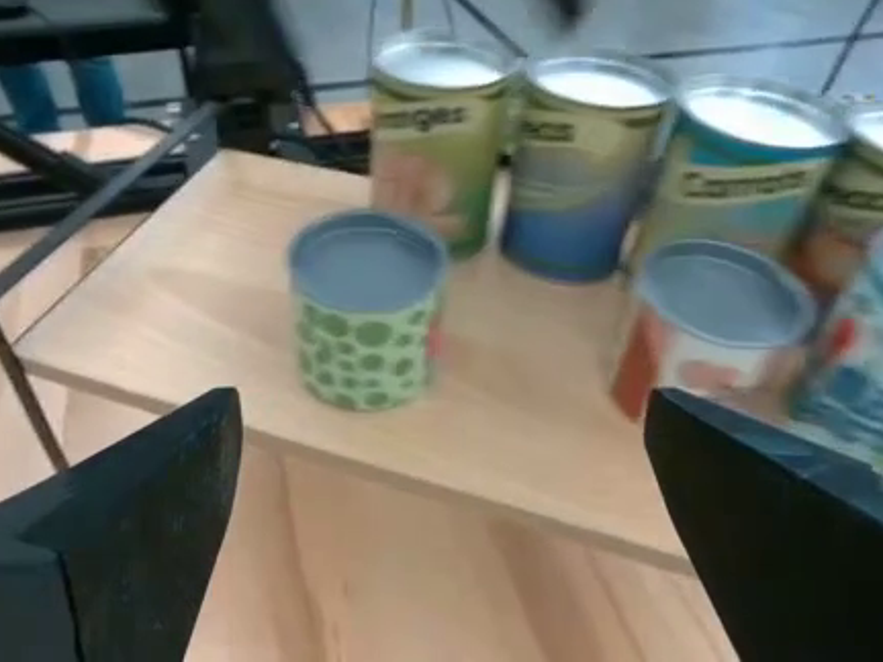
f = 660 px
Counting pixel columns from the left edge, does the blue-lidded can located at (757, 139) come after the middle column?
yes
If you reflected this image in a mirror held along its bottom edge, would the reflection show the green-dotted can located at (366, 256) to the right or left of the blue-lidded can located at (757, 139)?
left
